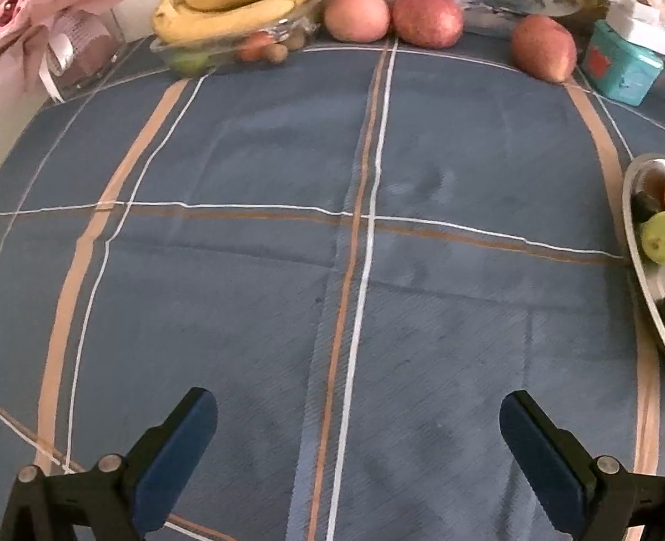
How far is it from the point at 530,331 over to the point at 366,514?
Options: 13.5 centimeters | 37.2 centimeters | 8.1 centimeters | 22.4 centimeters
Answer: 13.5 centimeters
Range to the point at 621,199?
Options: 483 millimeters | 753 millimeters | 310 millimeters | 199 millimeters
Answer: 199 millimeters
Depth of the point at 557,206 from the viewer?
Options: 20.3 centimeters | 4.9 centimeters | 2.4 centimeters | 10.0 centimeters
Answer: 20.3 centimeters
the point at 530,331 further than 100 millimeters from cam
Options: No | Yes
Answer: Yes
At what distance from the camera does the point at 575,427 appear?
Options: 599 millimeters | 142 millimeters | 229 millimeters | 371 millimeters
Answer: 142 millimeters
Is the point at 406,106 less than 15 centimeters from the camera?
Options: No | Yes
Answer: No
